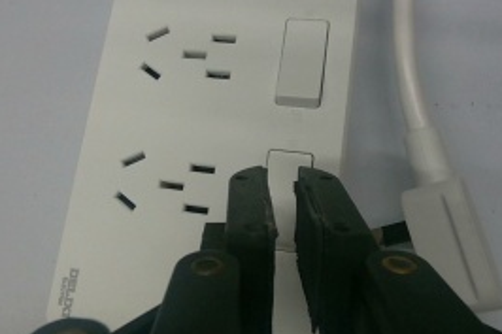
To slide the flat angled plug to the nearest side edge of the photo, which way should it move, left or right?

right

If someone said the raised rectangular rocker switch is to the right of the flat angled plug in this photo, would they be right?

no

Which has less clearance from the photo's bottom edge, the flat angled plug or the raised rectangular rocker switch?

the flat angled plug

